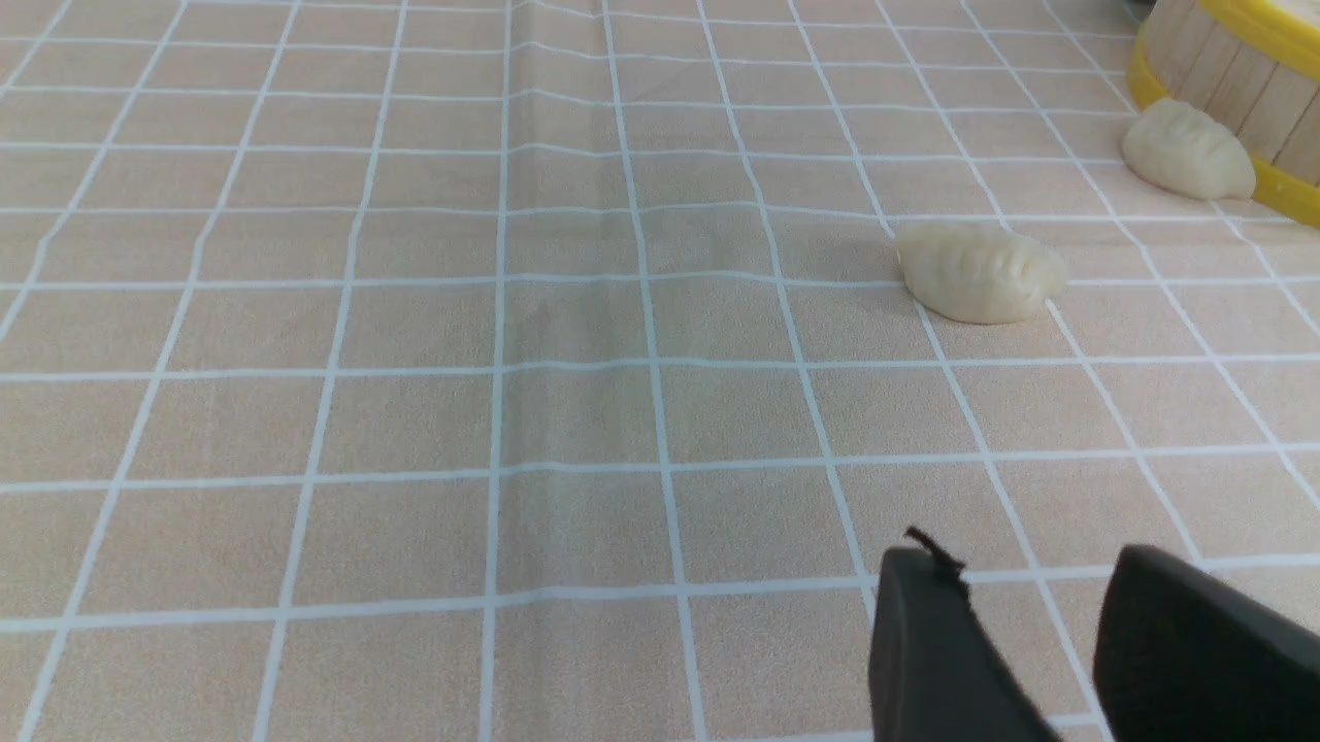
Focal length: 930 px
The photo places the dumpling seen at (983, 274) at a depth of 333 mm.
The dumpling seen at (983, 274) is approximately 60 mm in width.
